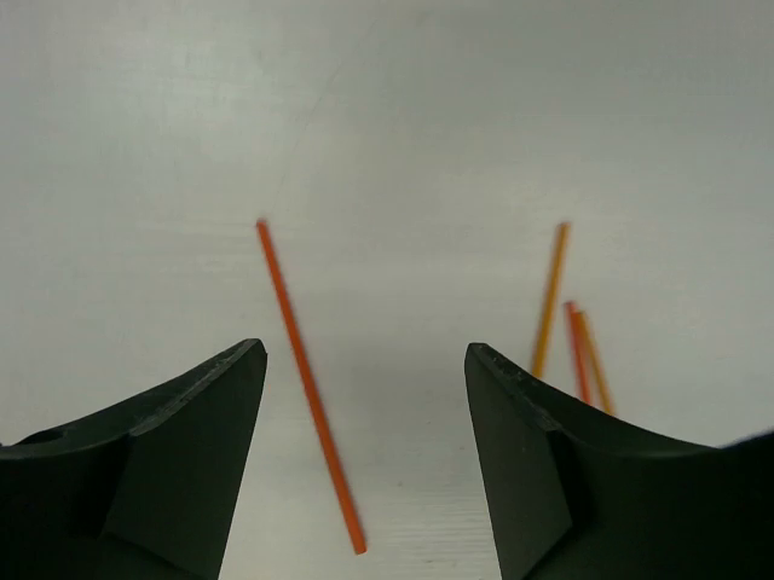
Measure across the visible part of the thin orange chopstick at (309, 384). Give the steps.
True size ~ 19.3 cm
Opposite edges: (258, 220), (362, 553)
Size in pixels = sqrt((362 - 258)**2 + (553 - 220)**2) = 349 px
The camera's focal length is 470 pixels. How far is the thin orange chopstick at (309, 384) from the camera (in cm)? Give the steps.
Depth = focal length * true size / size in pixels = 470 * 19.3 / 349 = 26.0 cm
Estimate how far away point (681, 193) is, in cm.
25.5
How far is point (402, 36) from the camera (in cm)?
22.5
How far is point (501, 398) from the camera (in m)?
0.107
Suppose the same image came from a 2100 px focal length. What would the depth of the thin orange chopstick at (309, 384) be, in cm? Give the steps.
Depth = focal length * true size / size in pixels = 2100 * 19.3 / 349 = 116.1 cm
